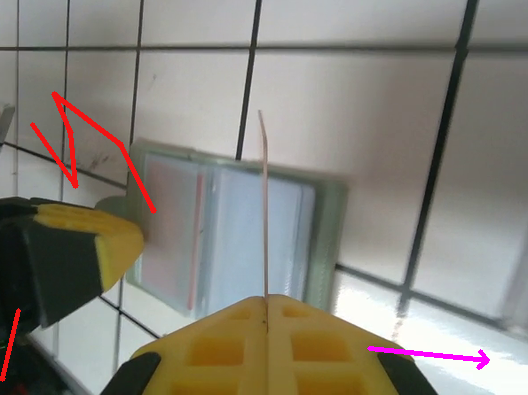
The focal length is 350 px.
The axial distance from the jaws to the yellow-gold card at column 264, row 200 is 3.6 inches.
